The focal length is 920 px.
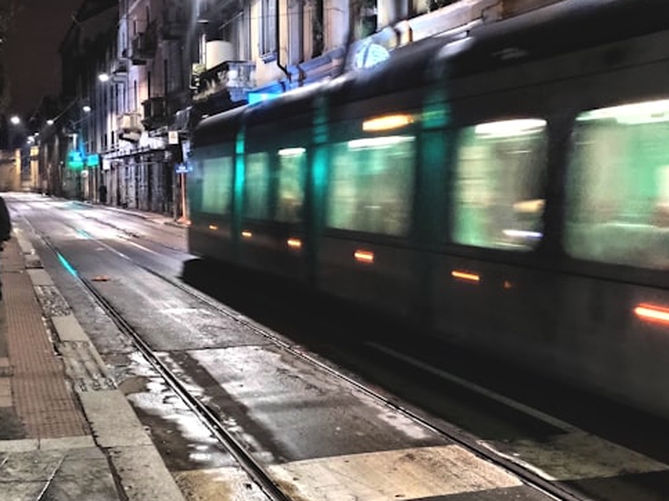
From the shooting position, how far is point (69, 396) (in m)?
7.81

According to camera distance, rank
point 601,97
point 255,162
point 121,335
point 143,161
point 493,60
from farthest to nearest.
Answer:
point 143,161
point 255,162
point 121,335
point 493,60
point 601,97

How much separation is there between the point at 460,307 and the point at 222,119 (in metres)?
9.32

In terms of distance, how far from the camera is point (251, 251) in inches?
601

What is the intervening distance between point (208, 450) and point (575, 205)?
10.7 feet

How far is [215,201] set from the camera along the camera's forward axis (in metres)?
17.4

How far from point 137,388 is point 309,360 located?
6.08 feet

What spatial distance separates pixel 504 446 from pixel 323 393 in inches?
84.7

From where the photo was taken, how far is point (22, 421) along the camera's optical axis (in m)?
6.93

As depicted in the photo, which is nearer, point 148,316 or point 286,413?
point 286,413

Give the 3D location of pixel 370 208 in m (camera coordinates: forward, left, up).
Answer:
(10.48, -0.42, 0.49)

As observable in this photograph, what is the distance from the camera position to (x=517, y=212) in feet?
25.0

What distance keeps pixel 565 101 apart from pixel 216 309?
7.72m

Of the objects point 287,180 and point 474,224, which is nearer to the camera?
point 474,224

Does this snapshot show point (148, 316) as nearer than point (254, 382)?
No

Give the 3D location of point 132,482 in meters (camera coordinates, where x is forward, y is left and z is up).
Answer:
(5.57, 1.21, -1.39)

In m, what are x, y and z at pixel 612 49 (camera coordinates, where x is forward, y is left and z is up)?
(6.55, -2.02, 1.46)

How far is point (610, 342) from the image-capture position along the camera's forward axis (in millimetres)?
6558

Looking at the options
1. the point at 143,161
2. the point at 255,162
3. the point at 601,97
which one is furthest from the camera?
the point at 143,161

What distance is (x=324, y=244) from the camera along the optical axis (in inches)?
471

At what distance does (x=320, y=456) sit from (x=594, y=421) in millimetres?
2204

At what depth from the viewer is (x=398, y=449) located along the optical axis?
6.43 metres

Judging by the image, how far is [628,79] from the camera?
640cm
